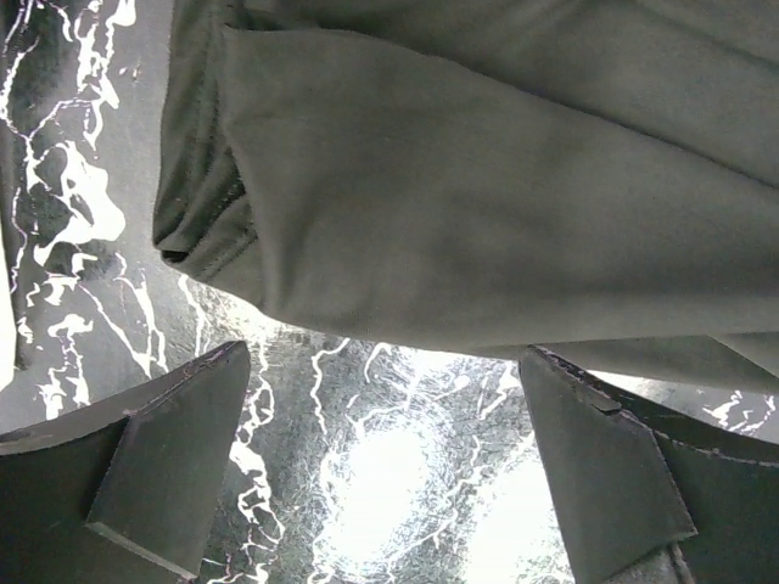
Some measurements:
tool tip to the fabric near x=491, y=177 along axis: 0.07m
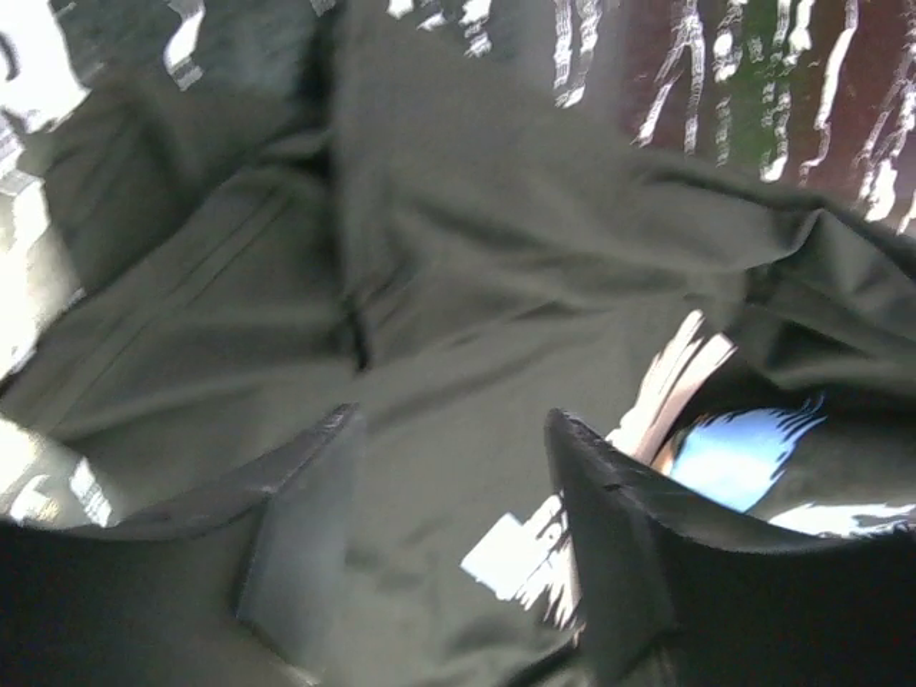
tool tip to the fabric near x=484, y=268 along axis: 0.09m
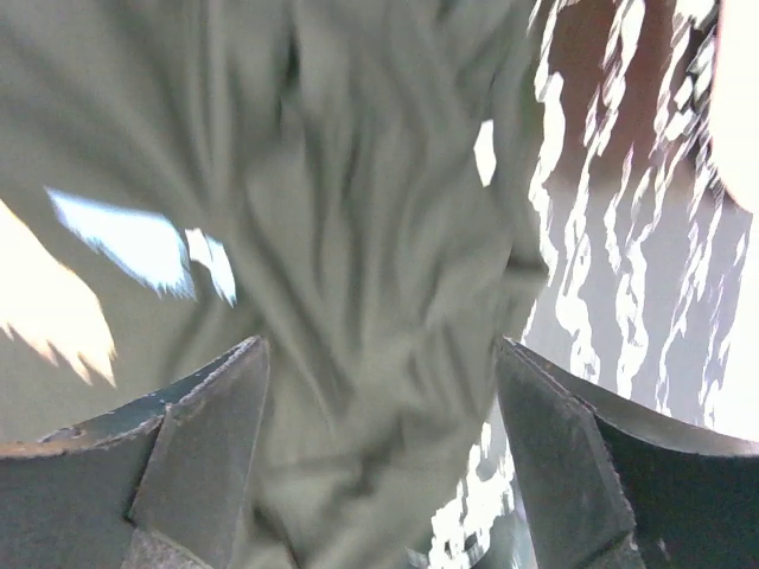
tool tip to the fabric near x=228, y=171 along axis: 0.12m
